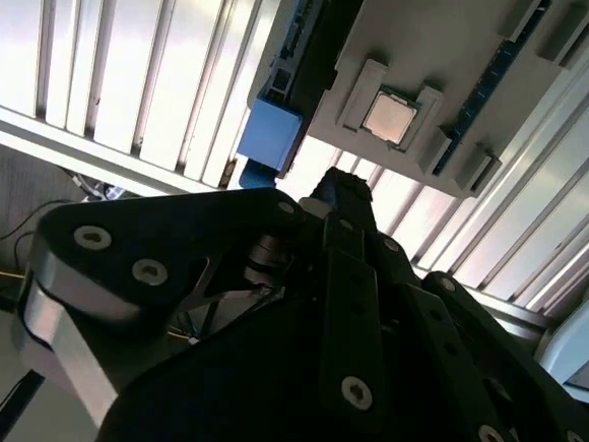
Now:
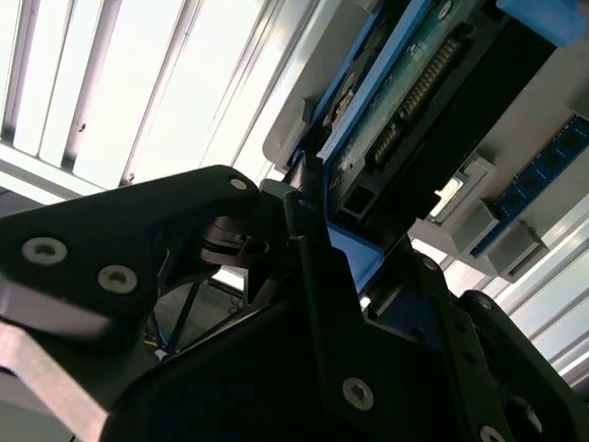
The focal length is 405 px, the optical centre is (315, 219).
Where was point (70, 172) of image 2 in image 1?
[91, 139]
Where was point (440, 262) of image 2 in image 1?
[409, 192]
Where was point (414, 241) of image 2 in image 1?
[385, 171]
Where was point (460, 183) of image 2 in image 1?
[414, 111]
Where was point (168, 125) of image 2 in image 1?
[166, 92]
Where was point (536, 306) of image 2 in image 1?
[504, 228]
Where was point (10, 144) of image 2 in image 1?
[43, 121]
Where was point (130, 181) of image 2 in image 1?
[141, 145]
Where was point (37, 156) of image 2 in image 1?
[64, 129]
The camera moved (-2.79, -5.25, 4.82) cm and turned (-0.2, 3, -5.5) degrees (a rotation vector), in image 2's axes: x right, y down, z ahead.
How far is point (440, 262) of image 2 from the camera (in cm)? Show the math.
In image 1: (409, 192)
Lens distortion: small
Without the rotation = (409, 192) rotated by (0.2, -3, 5.5) degrees = (389, 199)
Parallax in y = 199 − 262 = -63 px
Pixels from centre = 199 − 219 = -20 px
Depth = (focal length × move down − pixels from centre × move ahead) / parallax = (405 × (-5.25) − (-20) × 4.82) / (-63) = (-2126.25 − (-96.4)) / (-63) = -2029.85 / (-63) = 32.2 cm
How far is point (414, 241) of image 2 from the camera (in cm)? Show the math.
In image 1: (385, 171)
Lens distortion: small
Without the rotation = (385, 171) rotated by (0.2, -3, 5.5) degrees = (368, 176)
Parallax in y = 176 − 241 = -65 px
Pixels from centre = 176 − 219 = -43 px
Depth = (focal length × move down − pixels from centre × move ahead) / parallax = (405 × (-5.25) − (-43) × 4.82) / (-65) = (-2126.25 − (-207.26)) / (-65) = -1918.99 / (-65) = 29.5 cm
